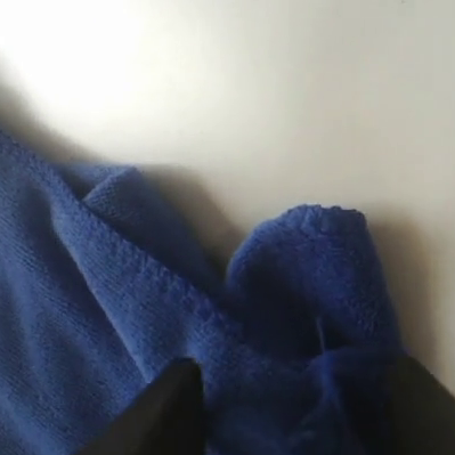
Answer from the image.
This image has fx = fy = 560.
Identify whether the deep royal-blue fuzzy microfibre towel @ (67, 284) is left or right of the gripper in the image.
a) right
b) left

b

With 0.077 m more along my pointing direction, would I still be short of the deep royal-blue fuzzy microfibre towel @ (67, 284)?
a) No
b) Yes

a

